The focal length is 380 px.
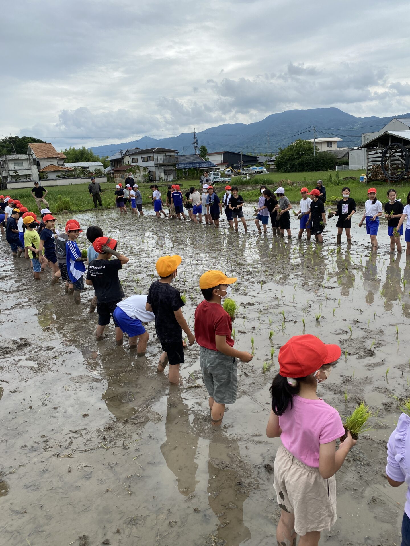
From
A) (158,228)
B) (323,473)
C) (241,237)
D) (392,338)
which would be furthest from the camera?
(158,228)

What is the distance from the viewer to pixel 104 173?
2889 inches

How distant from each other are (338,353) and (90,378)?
11.9ft

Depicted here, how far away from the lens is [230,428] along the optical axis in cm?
366

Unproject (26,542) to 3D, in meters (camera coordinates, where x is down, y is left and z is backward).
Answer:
(1.86, 1.23, -2.62)

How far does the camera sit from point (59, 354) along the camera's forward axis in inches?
219

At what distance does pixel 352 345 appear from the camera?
16.5 ft

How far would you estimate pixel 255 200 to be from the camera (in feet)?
78.0

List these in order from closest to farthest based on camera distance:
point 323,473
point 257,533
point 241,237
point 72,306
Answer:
point 323,473
point 257,533
point 72,306
point 241,237

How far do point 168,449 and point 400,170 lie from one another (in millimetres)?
26456

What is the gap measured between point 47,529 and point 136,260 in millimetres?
8687

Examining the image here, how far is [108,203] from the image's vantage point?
26672 mm

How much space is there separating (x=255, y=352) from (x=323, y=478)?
3.13 metres

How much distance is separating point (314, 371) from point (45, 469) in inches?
105

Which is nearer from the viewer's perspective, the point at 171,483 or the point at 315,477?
the point at 315,477

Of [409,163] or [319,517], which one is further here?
[409,163]

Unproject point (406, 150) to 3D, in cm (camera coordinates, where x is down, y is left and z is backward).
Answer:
(-769, -1255, -2377)

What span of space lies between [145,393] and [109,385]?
0.53 meters

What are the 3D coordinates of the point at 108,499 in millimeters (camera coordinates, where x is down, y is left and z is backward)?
(1750, 747, -2936)

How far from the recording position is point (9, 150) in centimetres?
7550

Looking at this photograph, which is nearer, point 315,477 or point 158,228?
point 315,477

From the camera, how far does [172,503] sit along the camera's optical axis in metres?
2.86

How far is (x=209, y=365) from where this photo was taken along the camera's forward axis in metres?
3.38
